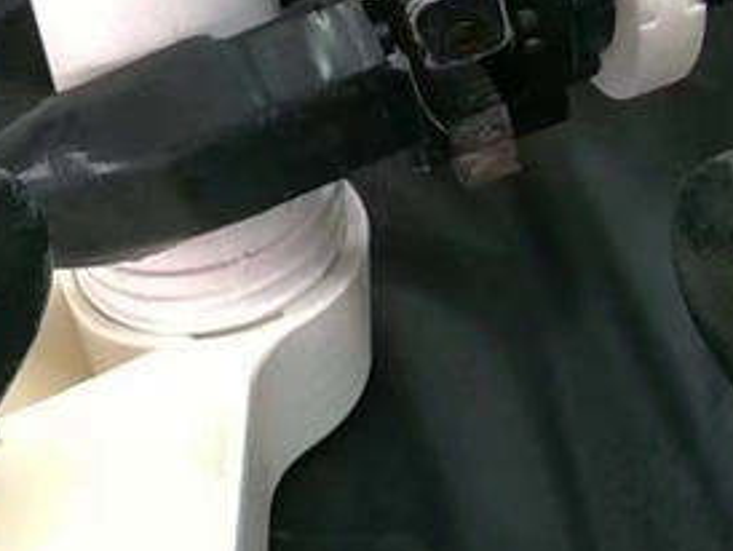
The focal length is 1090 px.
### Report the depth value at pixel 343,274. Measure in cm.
19.4 cm.

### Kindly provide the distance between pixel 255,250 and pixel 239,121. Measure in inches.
1.4 in.

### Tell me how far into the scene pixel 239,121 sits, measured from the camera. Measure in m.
0.141 m.

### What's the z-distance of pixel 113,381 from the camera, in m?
0.186 m.

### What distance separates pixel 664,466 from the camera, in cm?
19.5 cm.

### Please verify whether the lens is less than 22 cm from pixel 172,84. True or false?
True.

